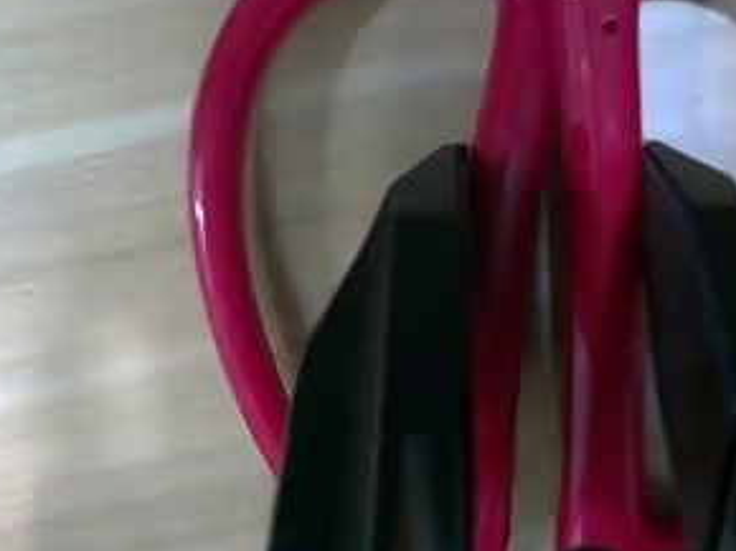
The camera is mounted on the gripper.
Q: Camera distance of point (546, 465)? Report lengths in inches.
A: 5.4 in
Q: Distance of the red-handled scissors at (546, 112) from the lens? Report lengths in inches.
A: 4.8 in
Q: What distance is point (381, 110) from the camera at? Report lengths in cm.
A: 13.8 cm
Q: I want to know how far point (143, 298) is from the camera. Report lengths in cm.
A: 14.3 cm
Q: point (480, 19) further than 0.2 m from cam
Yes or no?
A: No
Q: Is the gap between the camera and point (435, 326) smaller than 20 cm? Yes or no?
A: Yes
